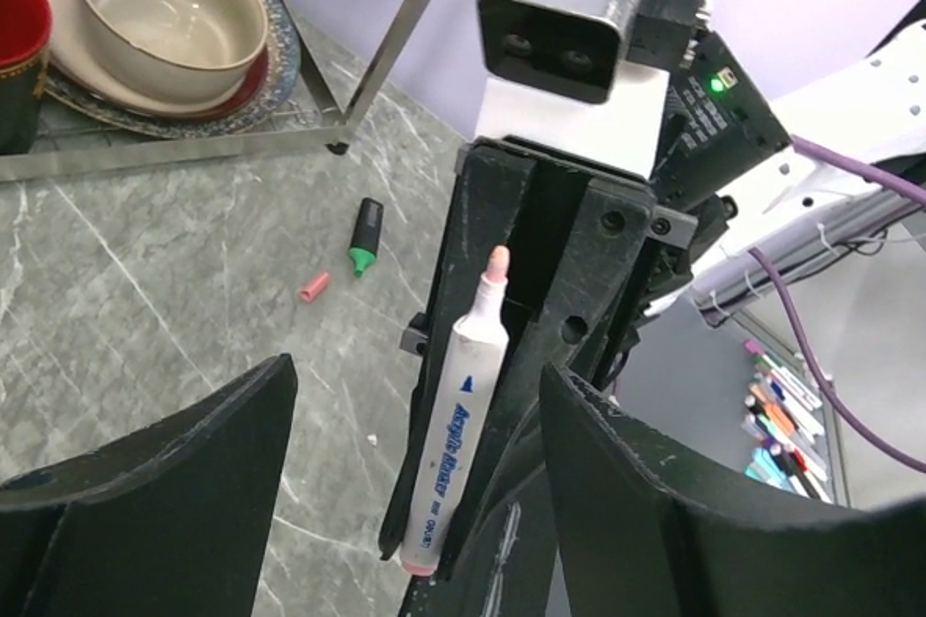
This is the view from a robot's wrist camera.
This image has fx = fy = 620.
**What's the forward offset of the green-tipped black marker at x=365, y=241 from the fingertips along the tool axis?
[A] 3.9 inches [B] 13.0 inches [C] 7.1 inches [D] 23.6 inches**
[B]

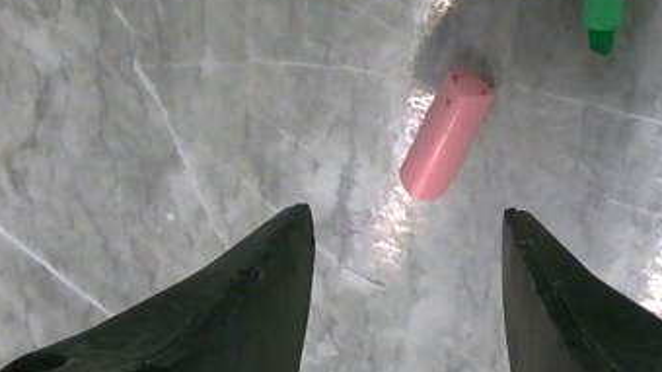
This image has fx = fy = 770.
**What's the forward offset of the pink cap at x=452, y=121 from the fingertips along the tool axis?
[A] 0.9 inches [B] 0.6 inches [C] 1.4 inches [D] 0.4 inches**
[C]

